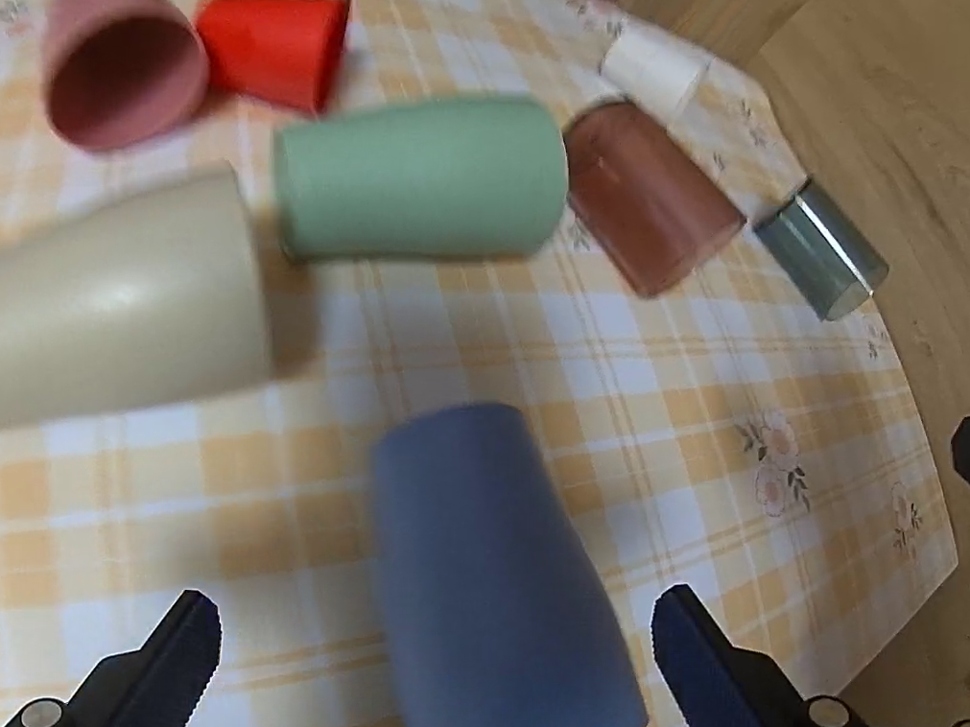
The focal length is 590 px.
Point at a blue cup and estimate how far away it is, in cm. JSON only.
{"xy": [508, 655], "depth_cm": 13.8}
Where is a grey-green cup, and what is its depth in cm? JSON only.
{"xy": [438, 178], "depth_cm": 19.9}
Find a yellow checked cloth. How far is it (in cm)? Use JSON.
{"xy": [700, 438], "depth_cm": 27.8}
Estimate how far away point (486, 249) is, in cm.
23.7
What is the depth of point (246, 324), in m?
0.15
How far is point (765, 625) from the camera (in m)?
0.25
